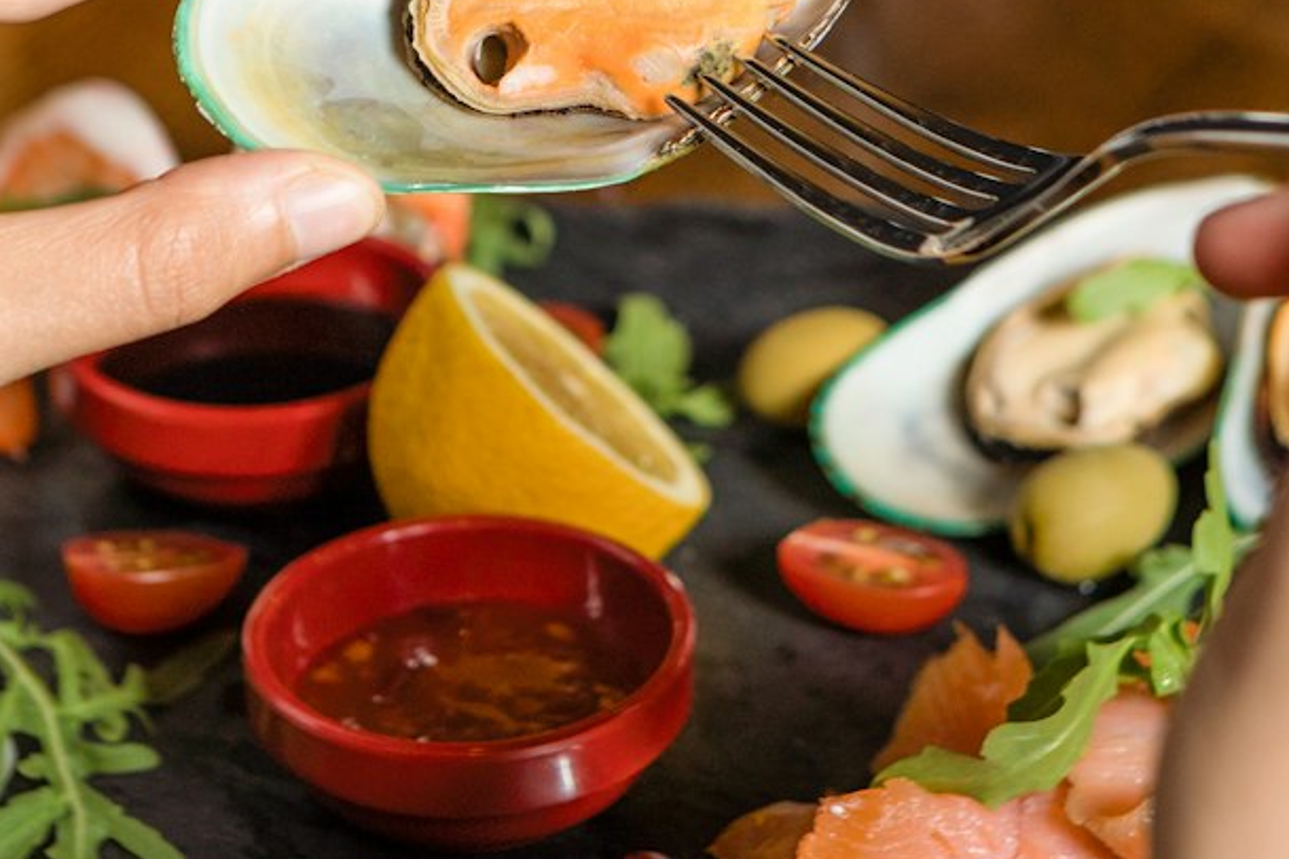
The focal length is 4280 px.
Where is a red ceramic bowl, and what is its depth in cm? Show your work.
Position in the image: (498, 764)
Endpoints: (248, 680), (693, 671)
Apparent size = √((693 - 248)² + (680 - 671)²) = 445 px
Real size ≈ 6.4 cm
Depth = focal length × real size / apparent size = 4280 × 6.4 / 445 = 61.6 cm
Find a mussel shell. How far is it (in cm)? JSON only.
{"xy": [377, 92], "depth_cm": 58.5}
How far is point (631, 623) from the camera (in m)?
0.627
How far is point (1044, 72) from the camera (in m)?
0.812
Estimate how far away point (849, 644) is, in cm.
64.9
